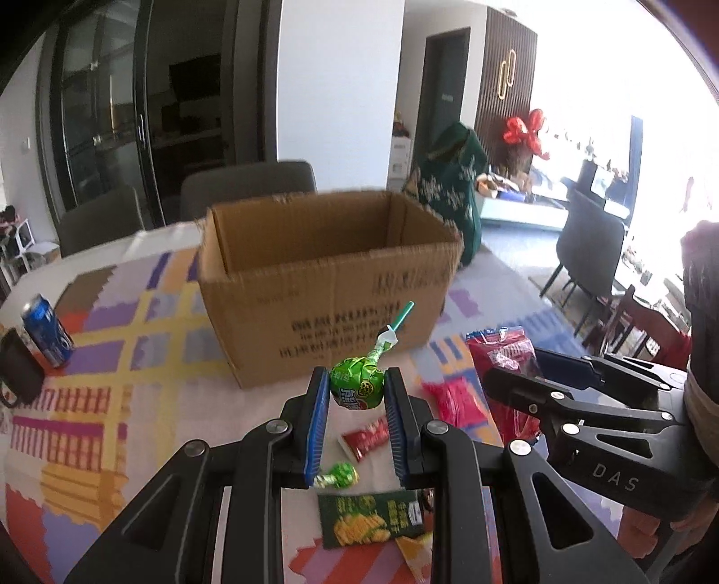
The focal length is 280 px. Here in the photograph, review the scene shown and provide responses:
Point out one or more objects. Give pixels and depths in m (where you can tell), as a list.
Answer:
- blue can [47,330]
- green lollipop [357,389]: 0.119 m
- cardboard box [332,288]: 0.219 m
- dark green cracker packet [370,519]: 0.178 m
- pink-red bag [453,395]: 0.254 m
- small red wrapper [365,438]: 0.230 m

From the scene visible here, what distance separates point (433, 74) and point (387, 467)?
3846 millimetres

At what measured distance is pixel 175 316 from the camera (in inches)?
13.70

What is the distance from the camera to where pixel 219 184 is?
1.986 feet

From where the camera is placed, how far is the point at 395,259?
22.0 centimetres

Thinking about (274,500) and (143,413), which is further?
(143,413)

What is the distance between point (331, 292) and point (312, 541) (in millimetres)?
215

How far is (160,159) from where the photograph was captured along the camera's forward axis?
7.573 ft

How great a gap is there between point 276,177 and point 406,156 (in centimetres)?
318.5

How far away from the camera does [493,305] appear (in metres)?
0.41

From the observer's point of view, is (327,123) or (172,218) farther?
(172,218)

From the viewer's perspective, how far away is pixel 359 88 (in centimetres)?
105.3

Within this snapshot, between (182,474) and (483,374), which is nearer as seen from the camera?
(182,474)

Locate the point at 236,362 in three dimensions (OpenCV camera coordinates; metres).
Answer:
(-0.112, 0.054, 0.238)

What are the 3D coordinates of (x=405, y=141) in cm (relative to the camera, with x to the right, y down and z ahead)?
(64.1, -213.0, 308.9)

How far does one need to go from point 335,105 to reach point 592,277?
1.53m

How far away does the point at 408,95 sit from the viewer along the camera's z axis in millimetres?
2860

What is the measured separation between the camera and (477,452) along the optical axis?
0.07 m
